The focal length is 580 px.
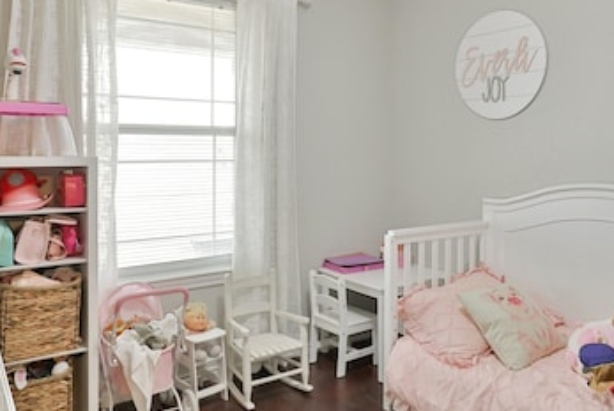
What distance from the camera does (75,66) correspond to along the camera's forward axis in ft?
8.99

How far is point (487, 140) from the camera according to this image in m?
3.31

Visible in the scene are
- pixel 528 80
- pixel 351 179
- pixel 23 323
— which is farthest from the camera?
pixel 351 179

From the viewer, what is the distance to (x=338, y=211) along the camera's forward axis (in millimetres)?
3797

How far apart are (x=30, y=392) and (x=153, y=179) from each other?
1.11m

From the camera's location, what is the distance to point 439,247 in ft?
10.5

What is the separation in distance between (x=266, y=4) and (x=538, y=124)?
5.43 feet

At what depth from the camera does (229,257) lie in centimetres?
340

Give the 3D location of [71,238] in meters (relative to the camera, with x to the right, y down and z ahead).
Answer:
(-1.01, 0.13, 2.61)

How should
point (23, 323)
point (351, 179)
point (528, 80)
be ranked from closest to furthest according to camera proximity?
point (23, 323) < point (528, 80) < point (351, 179)

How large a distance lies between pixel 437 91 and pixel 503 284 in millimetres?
1293

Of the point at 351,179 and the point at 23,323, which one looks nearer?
the point at 23,323

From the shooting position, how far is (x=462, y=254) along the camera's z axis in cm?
316

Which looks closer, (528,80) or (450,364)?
(450,364)

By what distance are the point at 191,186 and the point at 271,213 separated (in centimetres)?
48

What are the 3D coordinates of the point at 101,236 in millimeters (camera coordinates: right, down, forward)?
(-980, 138, 2885)

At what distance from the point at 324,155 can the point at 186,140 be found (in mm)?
912

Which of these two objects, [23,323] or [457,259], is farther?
[457,259]

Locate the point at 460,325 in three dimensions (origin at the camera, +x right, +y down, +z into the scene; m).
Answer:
(0.70, 0.53, 2.67)

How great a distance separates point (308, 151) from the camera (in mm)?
3615

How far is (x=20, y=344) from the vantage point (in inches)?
97.2

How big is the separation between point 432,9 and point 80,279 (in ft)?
8.31

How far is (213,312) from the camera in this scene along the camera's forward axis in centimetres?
336
